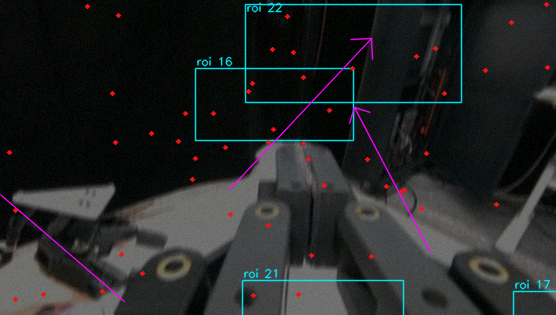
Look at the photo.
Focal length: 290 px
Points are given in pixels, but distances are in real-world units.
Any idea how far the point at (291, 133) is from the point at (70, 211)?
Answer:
1.42 m.
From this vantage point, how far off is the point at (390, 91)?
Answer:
1.48 m.
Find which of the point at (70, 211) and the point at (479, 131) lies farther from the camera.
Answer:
The point at (479, 131).
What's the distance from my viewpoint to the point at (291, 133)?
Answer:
1.66 m.
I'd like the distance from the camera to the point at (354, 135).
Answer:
1.62 m.
